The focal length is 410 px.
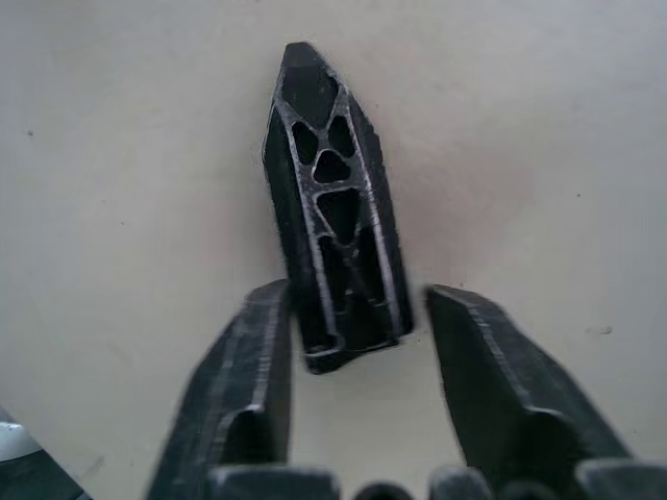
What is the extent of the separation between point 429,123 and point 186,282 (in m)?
0.075

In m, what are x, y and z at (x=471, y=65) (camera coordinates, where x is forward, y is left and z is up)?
(0.099, -0.033, 0.046)

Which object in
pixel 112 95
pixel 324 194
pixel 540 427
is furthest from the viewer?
pixel 112 95

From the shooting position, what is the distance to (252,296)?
0.294 ft

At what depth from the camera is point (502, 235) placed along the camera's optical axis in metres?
0.102

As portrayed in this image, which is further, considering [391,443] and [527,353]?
[391,443]

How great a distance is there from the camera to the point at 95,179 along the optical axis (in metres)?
0.108

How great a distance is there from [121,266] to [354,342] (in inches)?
2.63

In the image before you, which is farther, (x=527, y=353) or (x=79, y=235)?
(x=79, y=235)

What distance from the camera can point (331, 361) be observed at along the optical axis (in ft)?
0.300

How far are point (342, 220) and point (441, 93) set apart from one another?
0.140 ft

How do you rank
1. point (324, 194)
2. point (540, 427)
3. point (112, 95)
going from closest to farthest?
1. point (540, 427)
2. point (324, 194)
3. point (112, 95)

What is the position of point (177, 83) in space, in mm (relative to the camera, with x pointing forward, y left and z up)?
(105, 41, 43)

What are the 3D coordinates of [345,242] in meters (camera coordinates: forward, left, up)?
(0.087, -0.002, 0.002)

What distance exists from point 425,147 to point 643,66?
55mm

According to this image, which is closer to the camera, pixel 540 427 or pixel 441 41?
pixel 540 427

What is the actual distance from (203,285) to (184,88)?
0.170 ft

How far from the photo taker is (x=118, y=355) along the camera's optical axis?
111 mm

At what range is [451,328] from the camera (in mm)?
84

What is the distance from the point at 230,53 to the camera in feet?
0.338

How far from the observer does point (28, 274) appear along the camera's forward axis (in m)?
0.111

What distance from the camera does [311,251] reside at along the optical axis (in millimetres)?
86

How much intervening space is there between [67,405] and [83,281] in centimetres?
3.6
